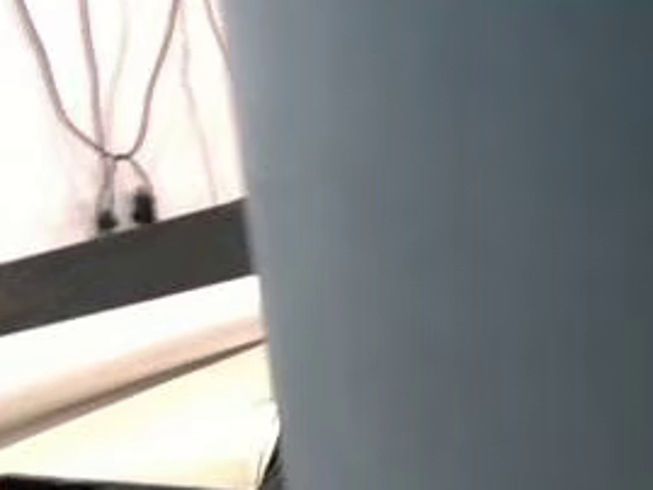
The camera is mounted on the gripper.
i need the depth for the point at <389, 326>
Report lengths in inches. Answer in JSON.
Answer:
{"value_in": 2}
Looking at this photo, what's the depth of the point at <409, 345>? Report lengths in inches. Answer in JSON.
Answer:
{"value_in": 2}
